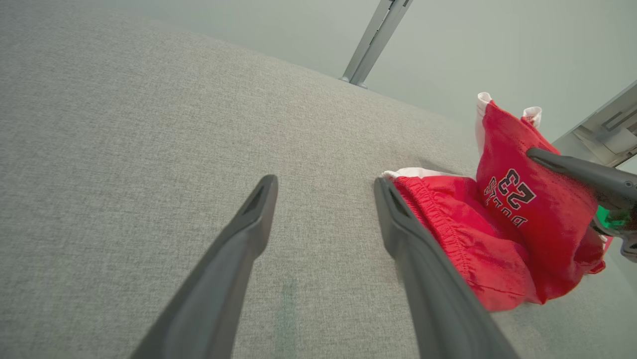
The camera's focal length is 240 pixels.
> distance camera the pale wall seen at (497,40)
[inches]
26
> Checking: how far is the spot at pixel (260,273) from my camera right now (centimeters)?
16
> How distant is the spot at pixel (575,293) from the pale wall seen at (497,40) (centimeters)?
67
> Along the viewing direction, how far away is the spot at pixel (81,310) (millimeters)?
113
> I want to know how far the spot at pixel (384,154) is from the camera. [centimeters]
29
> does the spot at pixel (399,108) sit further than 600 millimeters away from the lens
no
